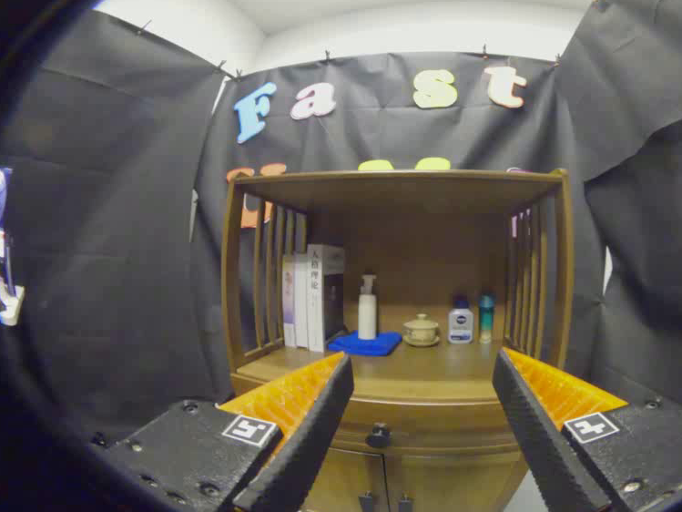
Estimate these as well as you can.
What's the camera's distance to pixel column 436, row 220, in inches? I'd estimate 27.8 inches.
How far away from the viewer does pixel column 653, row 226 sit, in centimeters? Roughly 42.1 centimeters.
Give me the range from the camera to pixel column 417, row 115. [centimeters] Its depth is about 99.3 centimeters.
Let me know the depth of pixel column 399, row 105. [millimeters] It's about 1019 millimeters away.
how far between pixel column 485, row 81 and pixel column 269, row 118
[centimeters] Straight line: 97.2 centimeters.
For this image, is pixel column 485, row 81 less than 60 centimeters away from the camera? no
